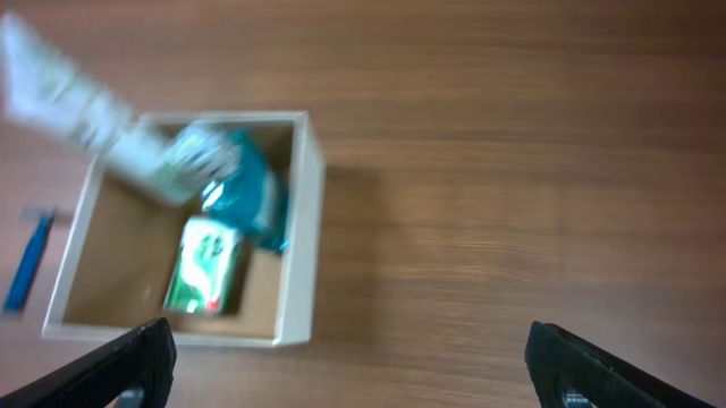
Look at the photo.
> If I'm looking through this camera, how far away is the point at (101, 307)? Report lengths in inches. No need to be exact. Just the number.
13
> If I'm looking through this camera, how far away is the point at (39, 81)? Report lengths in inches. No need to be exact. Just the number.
9
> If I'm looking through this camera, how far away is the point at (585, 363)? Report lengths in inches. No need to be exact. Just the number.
3
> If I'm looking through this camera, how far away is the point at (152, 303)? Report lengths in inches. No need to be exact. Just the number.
15
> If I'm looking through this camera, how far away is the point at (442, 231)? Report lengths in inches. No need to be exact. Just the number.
15
